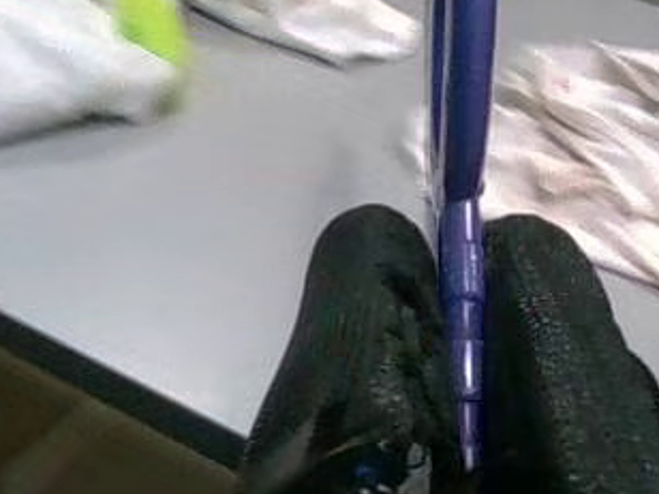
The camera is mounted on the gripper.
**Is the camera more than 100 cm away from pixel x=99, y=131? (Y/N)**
N

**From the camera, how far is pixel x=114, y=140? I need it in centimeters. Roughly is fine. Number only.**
40

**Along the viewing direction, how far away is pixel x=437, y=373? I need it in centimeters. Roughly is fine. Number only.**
7

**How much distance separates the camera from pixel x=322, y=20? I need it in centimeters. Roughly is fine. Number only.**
54

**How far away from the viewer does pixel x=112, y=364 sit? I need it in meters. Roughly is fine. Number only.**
0.29

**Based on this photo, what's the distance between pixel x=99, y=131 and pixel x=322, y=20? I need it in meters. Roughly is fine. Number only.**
0.19

